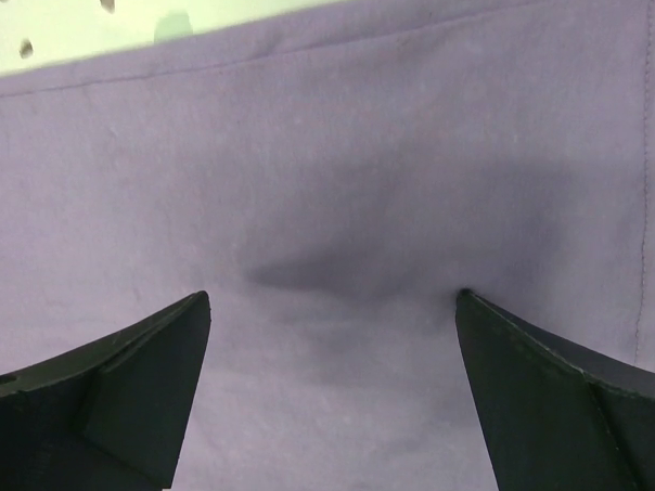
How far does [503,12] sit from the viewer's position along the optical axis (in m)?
0.117

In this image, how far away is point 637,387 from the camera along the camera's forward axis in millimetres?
65

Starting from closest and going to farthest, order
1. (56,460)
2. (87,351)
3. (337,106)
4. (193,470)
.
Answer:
(56,460) → (87,351) → (337,106) → (193,470)

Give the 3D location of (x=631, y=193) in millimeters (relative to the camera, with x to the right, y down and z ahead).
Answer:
(92, -16, 125)

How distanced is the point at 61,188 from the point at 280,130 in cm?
9.7

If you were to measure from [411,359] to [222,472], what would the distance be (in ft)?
0.395

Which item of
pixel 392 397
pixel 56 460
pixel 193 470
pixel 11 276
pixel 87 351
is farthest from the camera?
pixel 193 470

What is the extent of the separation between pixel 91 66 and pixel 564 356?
170 millimetres

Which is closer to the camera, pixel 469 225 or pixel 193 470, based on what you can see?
pixel 469 225

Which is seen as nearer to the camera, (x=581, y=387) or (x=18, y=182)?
(x=581, y=387)

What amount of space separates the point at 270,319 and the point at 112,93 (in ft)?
0.333

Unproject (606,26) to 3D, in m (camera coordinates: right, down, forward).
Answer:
(0.075, -0.059, 0.112)

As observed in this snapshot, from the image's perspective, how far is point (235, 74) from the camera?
0.459ft

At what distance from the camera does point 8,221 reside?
0.607 ft

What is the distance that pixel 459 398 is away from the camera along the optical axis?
0.545ft

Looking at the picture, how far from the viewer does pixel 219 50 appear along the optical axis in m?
0.138

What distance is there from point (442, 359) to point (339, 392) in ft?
0.152

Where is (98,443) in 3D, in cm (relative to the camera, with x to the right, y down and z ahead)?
(-4.3, 3.7, 8.0)

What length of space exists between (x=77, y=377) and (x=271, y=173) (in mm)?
92

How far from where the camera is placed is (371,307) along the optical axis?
0.525 feet

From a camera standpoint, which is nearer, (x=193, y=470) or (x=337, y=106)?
(x=337, y=106)

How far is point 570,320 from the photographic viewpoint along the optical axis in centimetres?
14.4

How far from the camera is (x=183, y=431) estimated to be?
0.124m
